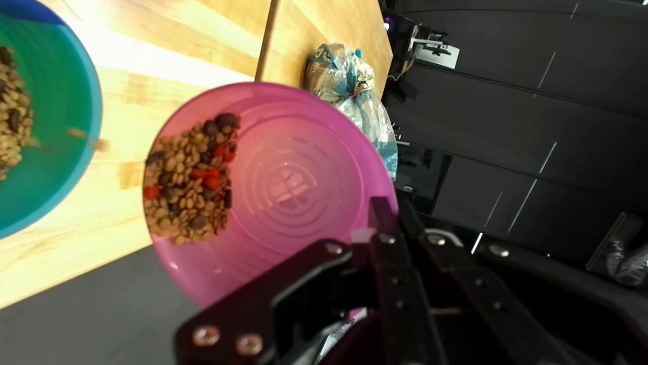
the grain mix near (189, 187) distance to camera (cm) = 17.5
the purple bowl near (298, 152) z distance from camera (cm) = 18.3
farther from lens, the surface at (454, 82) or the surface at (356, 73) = surface at (454, 82)
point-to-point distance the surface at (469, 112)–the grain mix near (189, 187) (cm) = 536.8
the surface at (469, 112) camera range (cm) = 504.8
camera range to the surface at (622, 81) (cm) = 438.0
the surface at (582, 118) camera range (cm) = 463.6
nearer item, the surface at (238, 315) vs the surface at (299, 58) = surface at (238, 315)
